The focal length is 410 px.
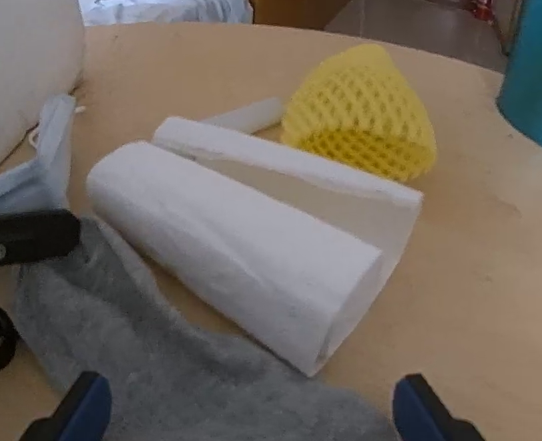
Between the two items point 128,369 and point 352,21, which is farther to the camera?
point 352,21

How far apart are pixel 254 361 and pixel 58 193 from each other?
10.4 cm

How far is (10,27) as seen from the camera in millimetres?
201

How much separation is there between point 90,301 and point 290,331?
0.07 metres

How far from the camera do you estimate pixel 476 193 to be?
0.644 feet

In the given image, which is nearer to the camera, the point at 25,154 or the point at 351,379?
the point at 351,379

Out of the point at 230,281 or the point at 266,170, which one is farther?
the point at 266,170

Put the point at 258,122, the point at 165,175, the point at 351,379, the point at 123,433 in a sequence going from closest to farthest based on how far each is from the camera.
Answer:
the point at 123,433
the point at 351,379
the point at 165,175
the point at 258,122

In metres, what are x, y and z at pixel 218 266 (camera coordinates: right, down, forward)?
(-0.016, 0.014, 0.127)

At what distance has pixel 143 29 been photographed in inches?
15.04

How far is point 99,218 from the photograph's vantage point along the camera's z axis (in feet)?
0.51

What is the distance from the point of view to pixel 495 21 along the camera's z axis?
2631 mm

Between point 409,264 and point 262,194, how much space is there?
69mm

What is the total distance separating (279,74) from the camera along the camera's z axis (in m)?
0.29

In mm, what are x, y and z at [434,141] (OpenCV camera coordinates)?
(73, -36, 171)

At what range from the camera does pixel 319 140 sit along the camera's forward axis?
0.567ft

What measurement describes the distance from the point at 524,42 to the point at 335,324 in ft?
0.77

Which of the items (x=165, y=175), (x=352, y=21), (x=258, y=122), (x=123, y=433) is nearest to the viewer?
(x=123, y=433)

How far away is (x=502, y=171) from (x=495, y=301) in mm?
97

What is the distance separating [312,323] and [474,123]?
205 millimetres

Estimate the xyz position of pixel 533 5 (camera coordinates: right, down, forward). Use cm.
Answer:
(16.7, -14.2, 19.5)

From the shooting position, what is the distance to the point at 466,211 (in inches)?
7.33

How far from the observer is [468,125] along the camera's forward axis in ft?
0.80
